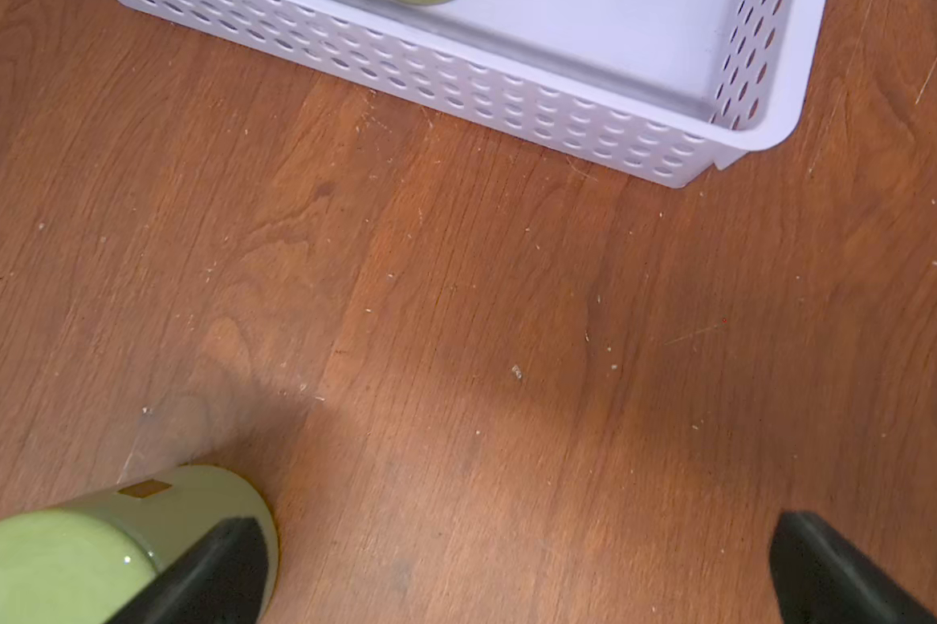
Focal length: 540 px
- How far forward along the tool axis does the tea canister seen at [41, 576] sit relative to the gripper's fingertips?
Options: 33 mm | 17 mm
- 33 mm
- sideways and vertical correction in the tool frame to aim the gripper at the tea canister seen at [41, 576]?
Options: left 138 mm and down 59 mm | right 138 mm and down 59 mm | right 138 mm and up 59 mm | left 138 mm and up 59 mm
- left 138 mm and down 59 mm
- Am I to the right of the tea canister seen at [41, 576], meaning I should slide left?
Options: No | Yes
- Yes
